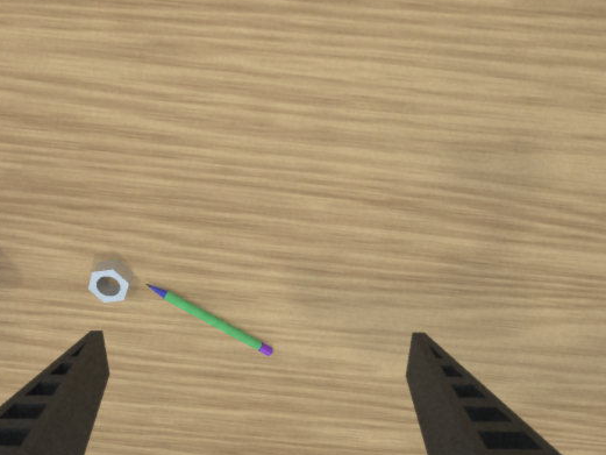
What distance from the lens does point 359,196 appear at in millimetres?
338

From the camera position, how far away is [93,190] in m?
0.33

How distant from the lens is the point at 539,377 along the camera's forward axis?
41.5 centimetres

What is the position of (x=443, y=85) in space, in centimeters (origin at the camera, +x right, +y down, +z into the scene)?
(8.1, -8.2, 30.7)

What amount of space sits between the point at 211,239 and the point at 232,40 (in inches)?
5.14

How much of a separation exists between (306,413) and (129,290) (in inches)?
7.02

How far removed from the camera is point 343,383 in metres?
0.41

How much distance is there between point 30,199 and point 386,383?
0.972ft

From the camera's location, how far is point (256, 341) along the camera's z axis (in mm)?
385

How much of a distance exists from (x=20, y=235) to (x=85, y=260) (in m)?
0.05

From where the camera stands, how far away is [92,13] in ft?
0.92

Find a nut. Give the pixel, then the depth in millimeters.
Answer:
(106, 288), 358 millimeters

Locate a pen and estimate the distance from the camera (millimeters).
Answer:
(213, 320), 373 millimeters

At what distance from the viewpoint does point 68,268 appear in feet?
1.17

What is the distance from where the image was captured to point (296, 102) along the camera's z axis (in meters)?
0.31

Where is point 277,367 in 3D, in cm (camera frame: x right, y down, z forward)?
(-2.0, 10.9, 40.4)
